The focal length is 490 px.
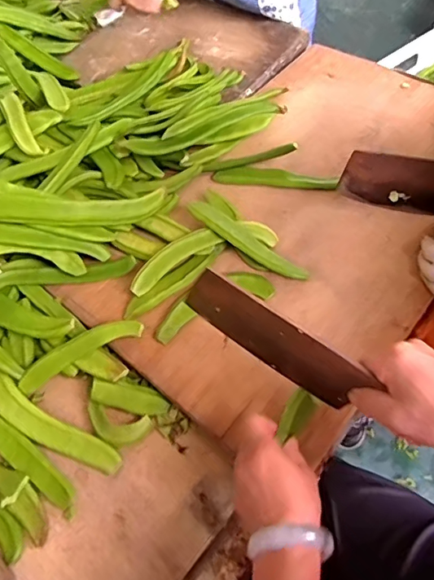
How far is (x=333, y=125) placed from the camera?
75.1 cm

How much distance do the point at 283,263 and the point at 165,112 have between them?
30.8 centimetres

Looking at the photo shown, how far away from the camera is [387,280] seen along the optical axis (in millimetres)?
590

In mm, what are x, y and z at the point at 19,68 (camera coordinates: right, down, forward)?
(-312, -351, 763)

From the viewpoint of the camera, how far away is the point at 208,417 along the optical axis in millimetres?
547

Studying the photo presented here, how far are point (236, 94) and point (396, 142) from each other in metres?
0.29

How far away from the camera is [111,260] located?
0.68 meters

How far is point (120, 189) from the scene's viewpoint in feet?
2.26

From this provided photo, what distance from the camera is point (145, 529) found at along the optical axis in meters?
0.52

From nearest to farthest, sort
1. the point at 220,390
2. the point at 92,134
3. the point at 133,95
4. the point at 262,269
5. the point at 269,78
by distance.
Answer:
the point at 220,390
the point at 262,269
the point at 92,134
the point at 133,95
the point at 269,78

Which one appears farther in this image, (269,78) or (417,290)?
(269,78)

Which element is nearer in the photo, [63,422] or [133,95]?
[63,422]

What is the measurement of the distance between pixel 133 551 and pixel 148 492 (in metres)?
0.05

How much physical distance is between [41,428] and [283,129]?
1.740 feet

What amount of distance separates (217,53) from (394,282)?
1.917 feet

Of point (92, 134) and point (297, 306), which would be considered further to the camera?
point (92, 134)

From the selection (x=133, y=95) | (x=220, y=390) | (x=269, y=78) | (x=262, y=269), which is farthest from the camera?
(x=269, y=78)

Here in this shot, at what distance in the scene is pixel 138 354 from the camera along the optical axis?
23.46 inches

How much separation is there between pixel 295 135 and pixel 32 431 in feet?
1.78

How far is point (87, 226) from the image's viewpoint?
64.4 centimetres

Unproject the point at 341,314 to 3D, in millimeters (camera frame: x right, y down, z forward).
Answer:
(151, 29, 588)

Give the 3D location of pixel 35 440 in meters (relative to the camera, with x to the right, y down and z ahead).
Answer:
(-0.200, 0.164, 0.579)

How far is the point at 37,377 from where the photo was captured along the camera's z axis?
1.982 ft
